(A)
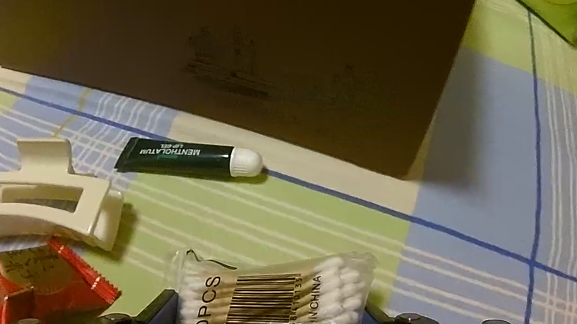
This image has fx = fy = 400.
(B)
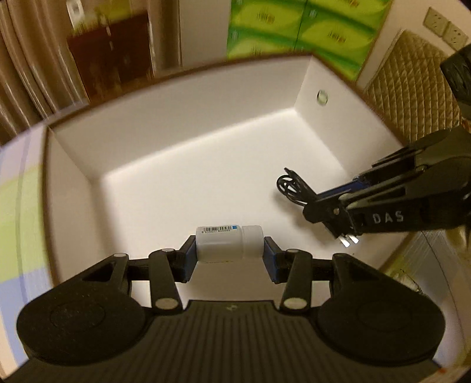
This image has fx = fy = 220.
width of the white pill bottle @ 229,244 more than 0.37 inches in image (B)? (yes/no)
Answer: Yes.
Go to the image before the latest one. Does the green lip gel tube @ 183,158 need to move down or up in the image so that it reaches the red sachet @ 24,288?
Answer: Down.
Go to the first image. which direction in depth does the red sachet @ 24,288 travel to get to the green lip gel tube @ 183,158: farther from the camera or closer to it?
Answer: Farther.
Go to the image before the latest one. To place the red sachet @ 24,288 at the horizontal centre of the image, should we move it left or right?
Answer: Right.
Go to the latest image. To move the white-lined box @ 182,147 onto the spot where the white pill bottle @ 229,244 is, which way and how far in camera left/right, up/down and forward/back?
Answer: 2.4 inches right, 3.4 inches down, 5.6 inches back.
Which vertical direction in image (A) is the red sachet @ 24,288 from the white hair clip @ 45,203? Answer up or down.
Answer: Down.
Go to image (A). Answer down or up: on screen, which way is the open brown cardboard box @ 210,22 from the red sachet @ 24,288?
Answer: Up.
